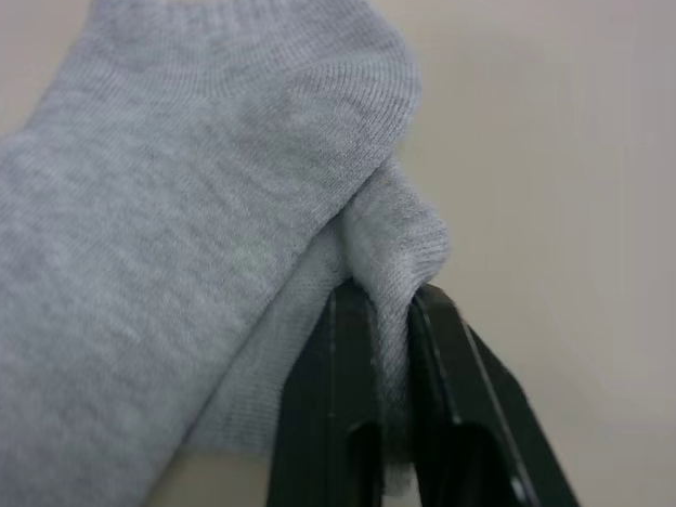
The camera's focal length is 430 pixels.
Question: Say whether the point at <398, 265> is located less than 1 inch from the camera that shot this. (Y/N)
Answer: N

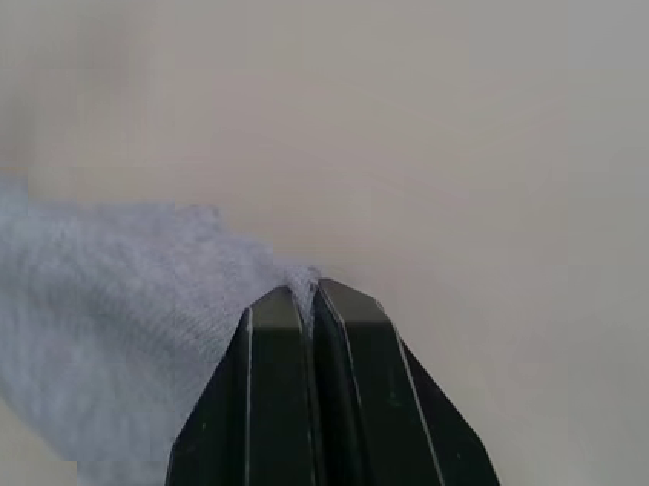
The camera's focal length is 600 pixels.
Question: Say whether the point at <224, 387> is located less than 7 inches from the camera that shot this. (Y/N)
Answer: Y

